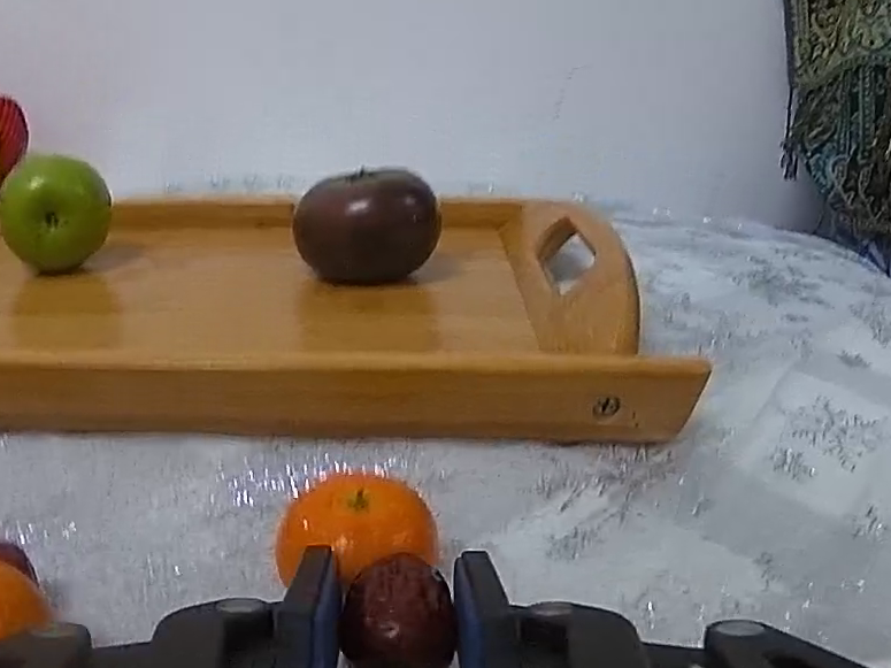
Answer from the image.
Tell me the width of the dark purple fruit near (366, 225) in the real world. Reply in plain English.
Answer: Something like 6.6 cm.
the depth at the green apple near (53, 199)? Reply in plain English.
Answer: Maybe 38.5 cm.
